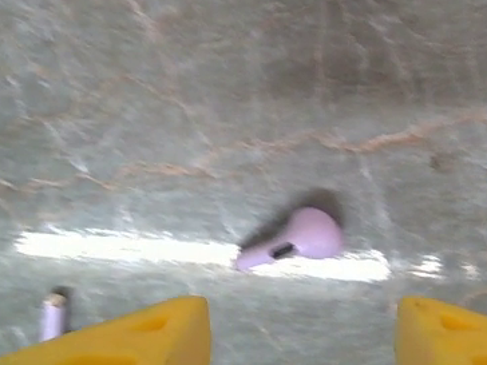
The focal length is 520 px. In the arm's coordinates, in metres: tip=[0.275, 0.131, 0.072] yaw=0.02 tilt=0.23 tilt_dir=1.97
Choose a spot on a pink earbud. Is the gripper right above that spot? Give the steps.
Pink earbud: at (312, 234)
Where the gripper would land: (320, 196)
Error right in the image ~ -0.002 m
Error up in the image ~ -0.009 m
Image right, in the arm's axes = (cos(yaw), sin(yaw)) = (cos(0.02), sin(0.02)) = (1.000, 0.020)
Image up, in the arm's axes = (-sin(yaw), cos(yaw)) = (-0.020, 1.000)
Move = error right * image right + error up * image up = -0.002 * (1.000, 0.020) + (-0.009) * (-0.020, 1.000) = (-0.002, -0.009) m
New position = tip + move = (0.275, 0.131) + (-0.002, -0.009) = (0.273, 0.122) m
Distance to move = sqrt((-0.002)**2 + (-0.009)**2) = 0.009 m
Lined up (within 0.02 m)? 0.009 < 0.02, so yes
